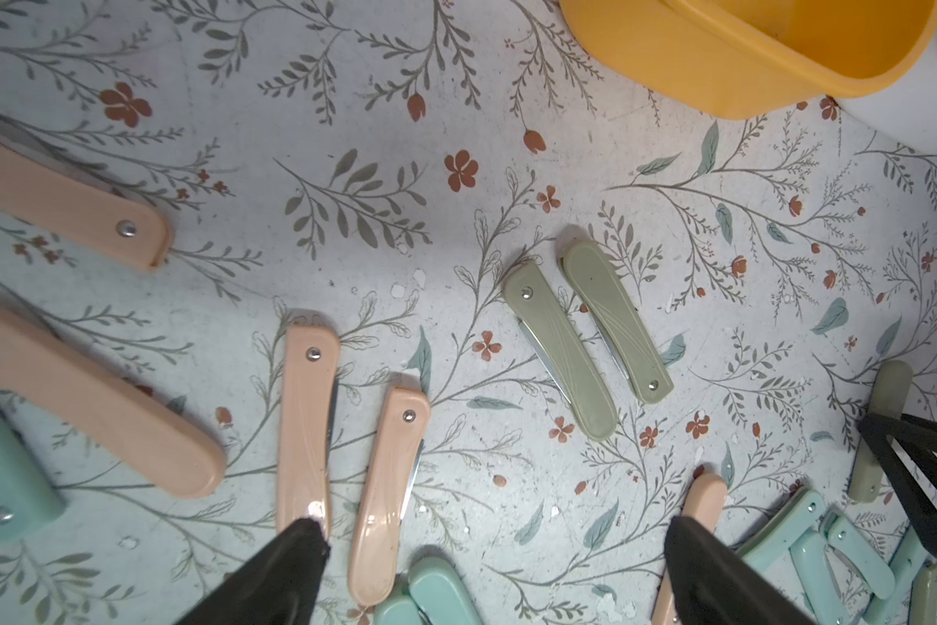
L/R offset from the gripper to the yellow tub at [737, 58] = right: 8.9 cm
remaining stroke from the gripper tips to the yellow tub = 10.7 cm
